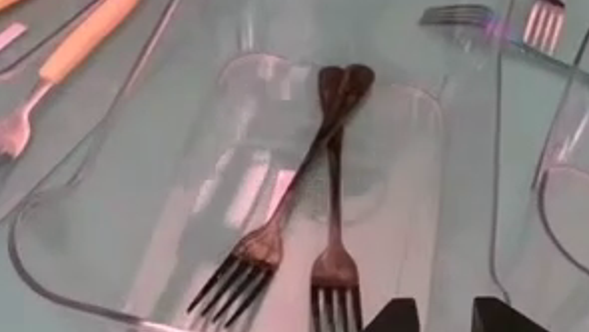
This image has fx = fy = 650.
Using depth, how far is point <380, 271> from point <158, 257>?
The straight-line distance between point <380, 271> and point <158, 257> is 4.6 in.
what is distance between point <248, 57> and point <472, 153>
Point <472, 153> lies at a distance from point <248, 57> of about 6.3 in.
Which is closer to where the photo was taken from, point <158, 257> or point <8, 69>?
Of point <158, 257> and point <8, 69>, the one in front from the camera's view is point <158, 257>.
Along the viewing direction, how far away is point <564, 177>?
The picture puts point <564, 177> at a depth of 15.5 in.
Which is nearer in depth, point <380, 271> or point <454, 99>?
In the comparison between point <380, 271> and point <454, 99>, the closer to the camera is point <380, 271>.
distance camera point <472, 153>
Point <472, 153> lies at roughly 15.8 in from the camera.
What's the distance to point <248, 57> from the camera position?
The camera sees point <248, 57> at a depth of 17.2 in.
